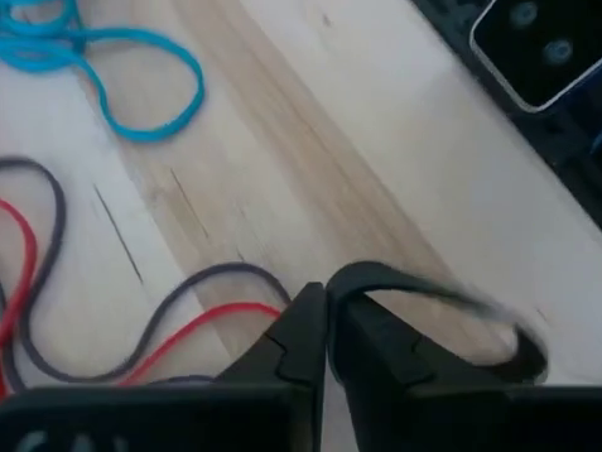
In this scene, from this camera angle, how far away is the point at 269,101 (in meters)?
0.15

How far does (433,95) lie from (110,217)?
0.13 metres

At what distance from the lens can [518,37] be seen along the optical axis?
0.484 feet

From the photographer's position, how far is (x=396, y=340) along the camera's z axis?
72mm

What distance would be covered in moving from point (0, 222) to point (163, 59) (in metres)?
0.08

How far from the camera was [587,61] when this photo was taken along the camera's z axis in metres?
0.13

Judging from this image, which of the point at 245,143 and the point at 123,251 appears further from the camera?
the point at 245,143

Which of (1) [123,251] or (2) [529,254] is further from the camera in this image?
(2) [529,254]

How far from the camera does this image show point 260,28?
0.536 feet

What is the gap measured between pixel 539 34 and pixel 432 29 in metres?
0.05

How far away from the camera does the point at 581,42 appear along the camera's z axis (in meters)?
0.13

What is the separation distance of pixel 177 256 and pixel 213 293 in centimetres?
1.6

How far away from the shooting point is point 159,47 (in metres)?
0.15

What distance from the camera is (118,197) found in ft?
0.42

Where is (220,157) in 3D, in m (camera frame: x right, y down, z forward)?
(-0.028, -0.024, 0.140)

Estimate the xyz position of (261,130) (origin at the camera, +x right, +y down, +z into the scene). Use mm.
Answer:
(-14, -34, 147)

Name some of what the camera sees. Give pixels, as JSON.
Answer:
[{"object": "black rubber band", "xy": [442, 302]}]
